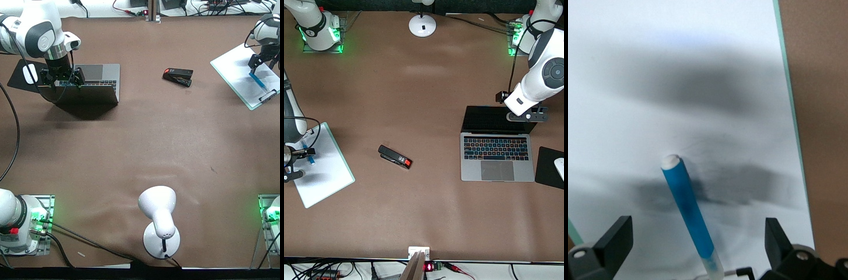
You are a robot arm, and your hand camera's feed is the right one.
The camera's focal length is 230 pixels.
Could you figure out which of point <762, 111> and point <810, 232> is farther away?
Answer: point <810, 232>
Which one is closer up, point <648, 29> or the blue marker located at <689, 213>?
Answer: point <648, 29>
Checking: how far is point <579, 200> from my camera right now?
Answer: approx. 200 millimeters
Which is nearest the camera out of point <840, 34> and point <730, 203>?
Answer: point <840, 34>
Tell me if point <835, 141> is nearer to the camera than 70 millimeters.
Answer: nope
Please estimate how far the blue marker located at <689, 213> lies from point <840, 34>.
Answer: approx. 172 millimeters
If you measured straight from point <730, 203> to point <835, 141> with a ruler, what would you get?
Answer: approx. 99 millimeters
